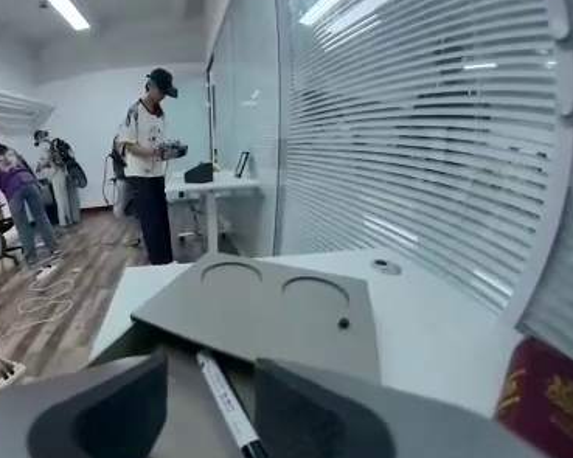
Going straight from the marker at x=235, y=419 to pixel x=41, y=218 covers 9.0 ft.
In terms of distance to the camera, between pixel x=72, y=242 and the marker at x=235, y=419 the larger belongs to pixel x=72, y=242.
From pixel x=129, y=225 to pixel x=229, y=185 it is 7.1 ft.
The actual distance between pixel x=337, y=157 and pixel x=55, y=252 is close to 9.1 ft.
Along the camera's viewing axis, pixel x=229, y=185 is 4.7 ft out.
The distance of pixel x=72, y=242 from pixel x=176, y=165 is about 7.1 ft.
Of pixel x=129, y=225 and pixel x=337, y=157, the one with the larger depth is pixel x=129, y=225.
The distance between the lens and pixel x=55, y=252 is 5.5 ft.
